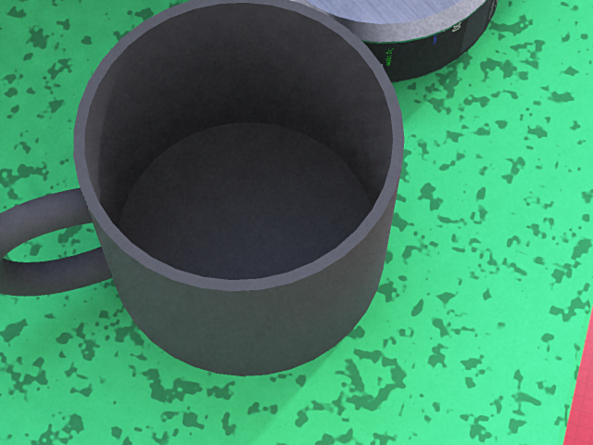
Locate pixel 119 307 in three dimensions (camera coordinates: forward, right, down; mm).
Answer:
(414, -55, 26)

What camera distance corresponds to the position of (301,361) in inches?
15.87

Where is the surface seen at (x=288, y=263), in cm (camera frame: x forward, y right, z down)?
(41.5, -0.2, 1.3)

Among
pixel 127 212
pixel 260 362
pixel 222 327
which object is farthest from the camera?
pixel 127 212

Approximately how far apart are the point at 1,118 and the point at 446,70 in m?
0.148

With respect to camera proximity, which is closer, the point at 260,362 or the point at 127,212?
the point at 260,362

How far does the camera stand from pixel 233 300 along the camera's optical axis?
13.45 inches

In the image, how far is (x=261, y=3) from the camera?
36.7 cm

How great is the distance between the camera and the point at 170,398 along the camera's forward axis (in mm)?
403

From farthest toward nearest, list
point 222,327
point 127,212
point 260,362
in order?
1. point 127,212
2. point 260,362
3. point 222,327

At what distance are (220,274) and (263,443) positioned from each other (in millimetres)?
54

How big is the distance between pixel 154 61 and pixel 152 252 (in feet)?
0.218

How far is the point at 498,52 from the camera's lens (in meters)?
0.449

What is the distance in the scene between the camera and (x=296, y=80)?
402 mm

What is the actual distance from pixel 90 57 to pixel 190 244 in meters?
0.078

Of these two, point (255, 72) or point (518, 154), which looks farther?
point (518, 154)

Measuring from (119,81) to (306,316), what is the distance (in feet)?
0.273

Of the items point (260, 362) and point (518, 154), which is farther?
point (518, 154)

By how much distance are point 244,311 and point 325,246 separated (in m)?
0.073

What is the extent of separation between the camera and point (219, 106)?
1.382 ft

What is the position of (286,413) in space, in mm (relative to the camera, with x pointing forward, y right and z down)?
(401, -3, 57)

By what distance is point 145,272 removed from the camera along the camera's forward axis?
1.123 feet

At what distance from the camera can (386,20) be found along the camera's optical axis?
0.410 m
